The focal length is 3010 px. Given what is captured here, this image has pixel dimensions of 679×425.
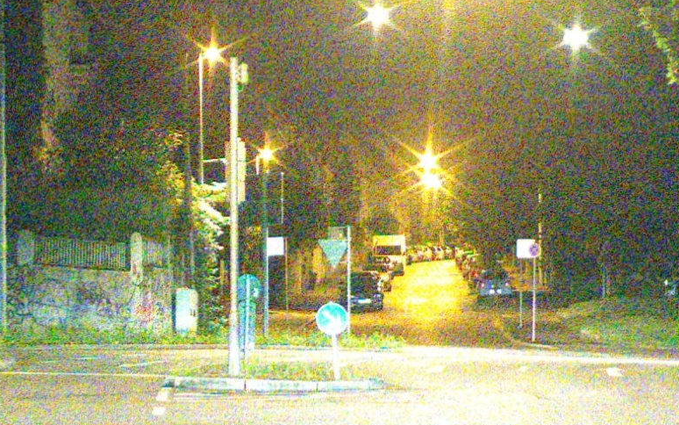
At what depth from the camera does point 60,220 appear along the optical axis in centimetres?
7095

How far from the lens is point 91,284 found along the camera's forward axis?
234 ft

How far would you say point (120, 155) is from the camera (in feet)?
251

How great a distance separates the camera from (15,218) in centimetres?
6982

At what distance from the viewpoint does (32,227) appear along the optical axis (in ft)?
227

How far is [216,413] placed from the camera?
32.1 m

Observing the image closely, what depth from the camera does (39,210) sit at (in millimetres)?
70988
